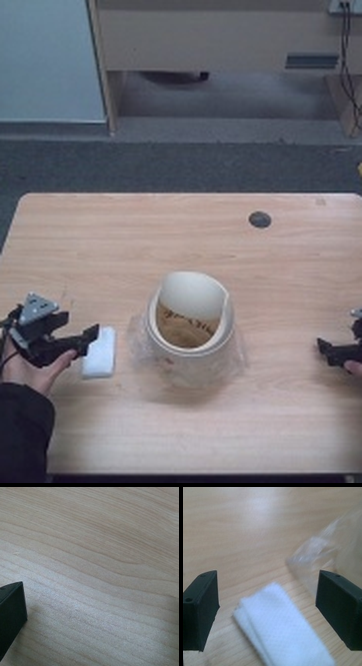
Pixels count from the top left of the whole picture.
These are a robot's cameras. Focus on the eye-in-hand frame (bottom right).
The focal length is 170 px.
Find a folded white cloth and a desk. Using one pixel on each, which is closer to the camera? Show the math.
Folded white cloth: pixel (282, 627), depth: about 15.9 cm
Desk: pixel (202, 526), depth: about 23.1 cm
Compare the depths: 15.9 < 23.1
Answer: folded white cloth
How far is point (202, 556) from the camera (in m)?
0.202
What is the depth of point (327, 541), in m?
0.215
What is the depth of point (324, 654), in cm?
15.2
